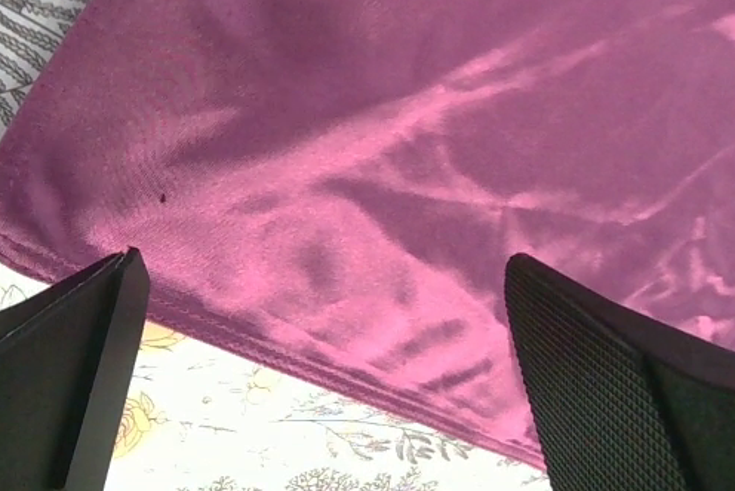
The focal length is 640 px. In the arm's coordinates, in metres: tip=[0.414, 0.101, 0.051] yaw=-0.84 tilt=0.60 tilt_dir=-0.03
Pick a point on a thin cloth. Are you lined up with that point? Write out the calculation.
Thin cloth: pixel (460, 40)
Spot straight below the gripper: (268, 198)
Offset right in the picture ≈ 0.060 m
Offset up in the picture ≈ 0.039 m
Picture right, in the arm's axes = (cos(yaw), sin(yaw)) = (cos(-0.84), sin(-0.84)) = (0.667, -0.745)
Picture up, in the arm's axes = (-sin(yaw), cos(yaw)) = (0.745, 0.667)
Move = offset right × picture right + offset up × picture up = 0.060 × (0.667, -0.745) + 0.039 × (0.745, 0.667) = (0.069, -0.019) m
New position = tip + move = (0.414, 0.101) + (0.069, -0.019) = (0.483, 0.082) m
Distance to move = √(0.069² + (-0.019)²) = 0.072 m
Lined up (within 0.02 m)? 0.072 ≥ 0.02, so no
